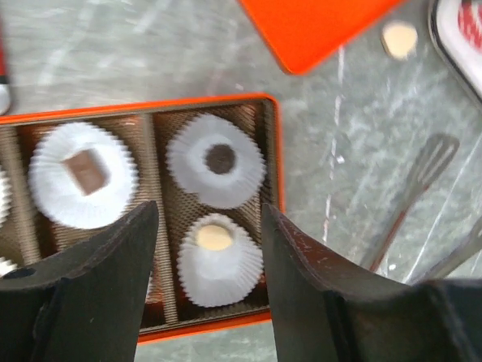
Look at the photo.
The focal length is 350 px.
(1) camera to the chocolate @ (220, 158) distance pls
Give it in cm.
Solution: The camera is separated from the chocolate @ (220, 158) by 32.9 cm.
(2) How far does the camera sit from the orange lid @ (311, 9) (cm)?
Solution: The camera is separated from the orange lid @ (311, 9) by 32.6 cm.
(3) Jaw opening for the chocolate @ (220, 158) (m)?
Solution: Width-wise, the chocolate @ (220, 158) comes in at 0.028 m.
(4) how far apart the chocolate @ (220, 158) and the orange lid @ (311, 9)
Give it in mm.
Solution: Going straight from the chocolate @ (220, 158) to the orange lid @ (311, 9) covers 164 mm.
